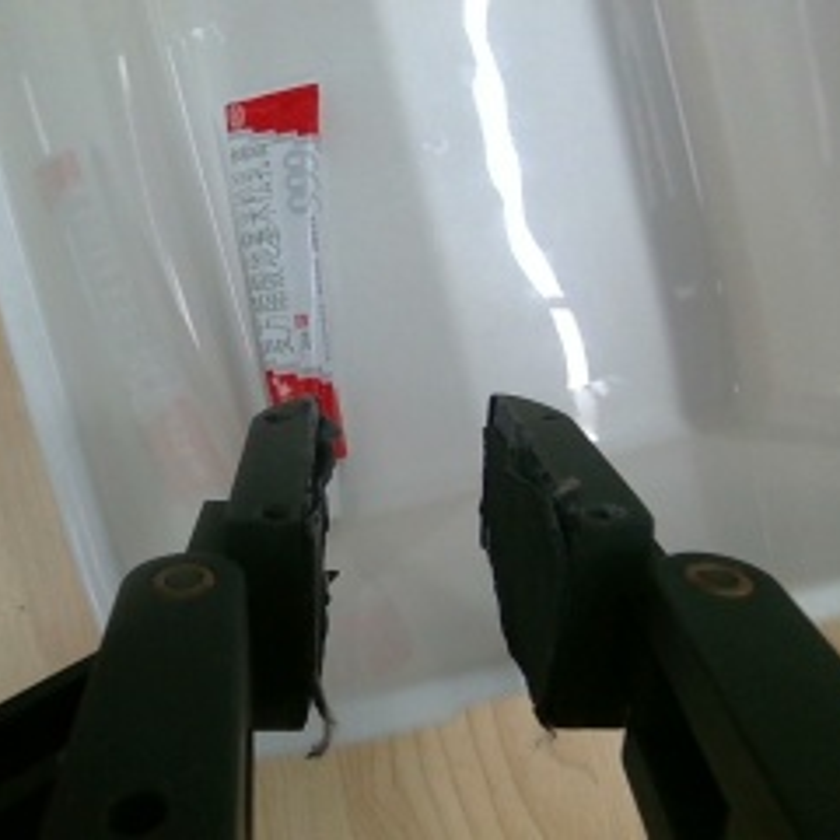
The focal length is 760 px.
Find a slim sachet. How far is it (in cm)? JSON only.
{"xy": [285, 246], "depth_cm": 24.2}
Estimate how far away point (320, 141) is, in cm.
24.3
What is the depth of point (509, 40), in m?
0.24
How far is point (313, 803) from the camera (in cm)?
26.2
